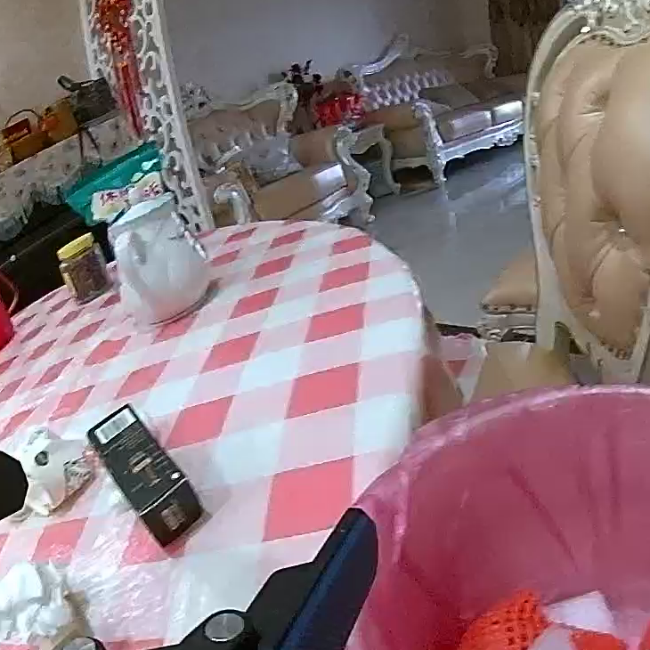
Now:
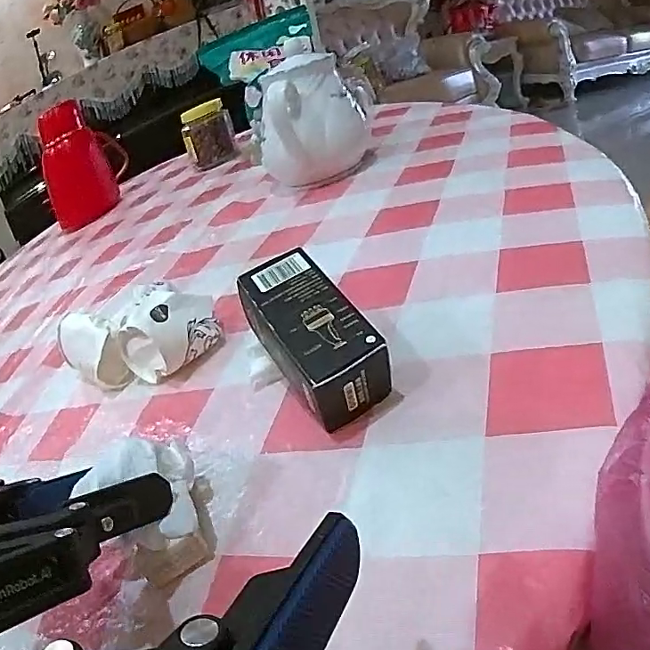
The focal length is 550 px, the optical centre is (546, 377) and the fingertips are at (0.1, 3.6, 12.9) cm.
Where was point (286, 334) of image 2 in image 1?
[120, 476]
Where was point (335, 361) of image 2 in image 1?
[152, 495]
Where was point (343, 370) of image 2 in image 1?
[157, 502]
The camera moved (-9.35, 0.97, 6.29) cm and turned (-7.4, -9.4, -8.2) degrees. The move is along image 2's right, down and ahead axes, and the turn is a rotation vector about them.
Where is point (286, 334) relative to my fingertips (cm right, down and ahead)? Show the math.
Same point in image 1: (120, 476)
Lens distortion: too large to triangulate
Depth by eye ≈ 22.5 cm
Right of the camera ≈ -11.6 cm
Down from the camera ≈ -1.9 cm
From the fingertips = (right, down, depth) - fingertips = (-11.6, -1.9, 22.5) - (0.1, 3.6, 12.9) = (-11.7, -5.5, 9.6) cm
Would the fingertips close on that exact spot? no
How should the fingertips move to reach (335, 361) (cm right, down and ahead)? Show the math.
Same point in image 1: (152, 495)
Lens distortion: too large to triangulate
Depth by eye ≈ 22.1 cm
Right of the camera ≈ -9.0 cm
Down from the camera ≈ -0.7 cm
From the fingertips = (right, down, depth) - fingertips = (-9.0, -0.7, 22.1) - (0.1, 3.6, 12.9) = (-9.1, -4.3, 9.2) cm
Would the fingertips close on that exact spot? no
